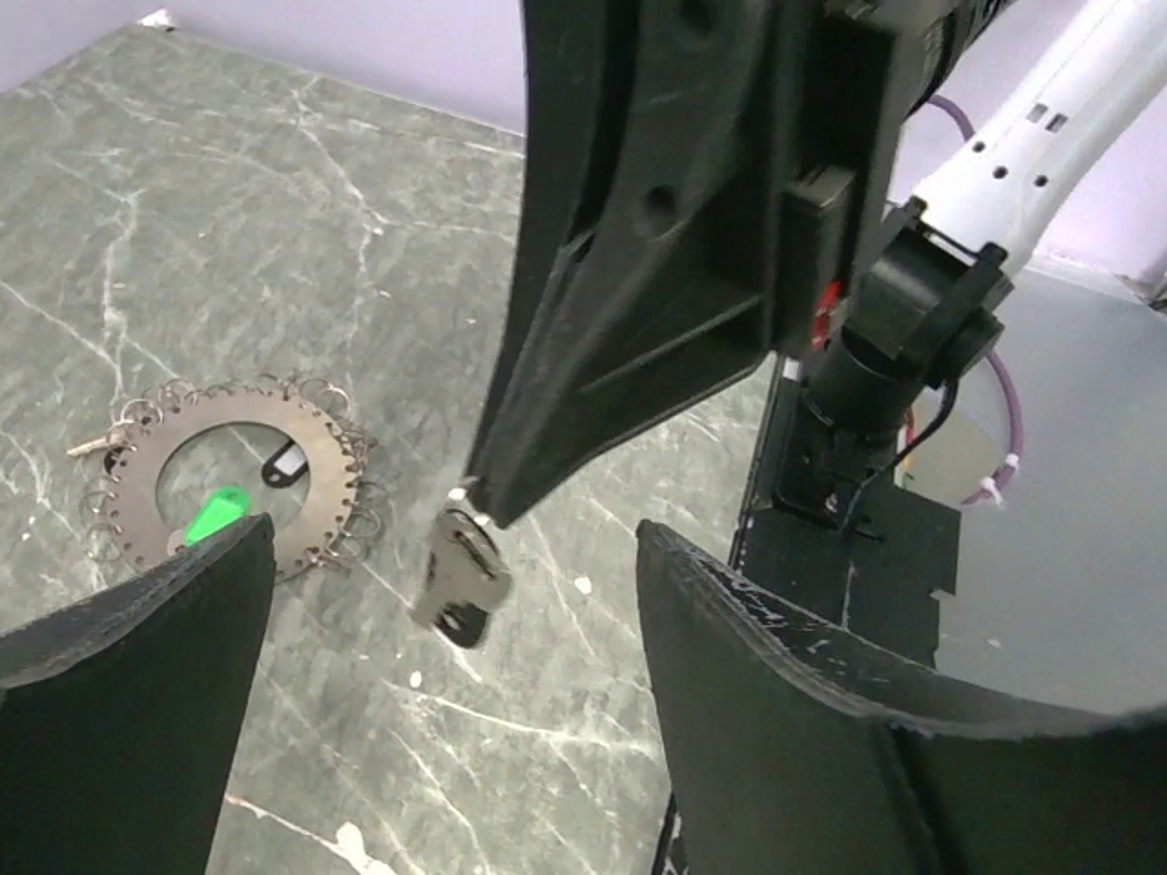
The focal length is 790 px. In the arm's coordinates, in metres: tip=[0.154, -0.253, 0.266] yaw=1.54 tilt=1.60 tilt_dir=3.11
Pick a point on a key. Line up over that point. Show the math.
Key: pixel (464, 580)
Where the gripper would land: (419, 864)
Error right in the picture ≈ 0.004 m
Error up in the picture ≈ 0.017 m
Picture right, in the arm's axes = (cos(yaw), sin(yaw)) = (cos(1.54), sin(1.54)) = (0.031, 1.000)
Picture up, in the arm's axes = (-sin(yaw), cos(yaw)) = (-1.000, 0.031)
Move = error right × picture right + error up × picture up = 0.004 × (0.031, 1.000) + 0.017 × (-1.000, 0.031) = (-0.017, 0.005) m
Goal = tip + move = (0.154, -0.253) + (-0.017, 0.005) = (0.137, -0.248) m
Distance to move = √((-0.017)² + 0.005²) = 0.018 m
Lined up before moving (within 0.02 m)? 0.018 < 0.02, so yes
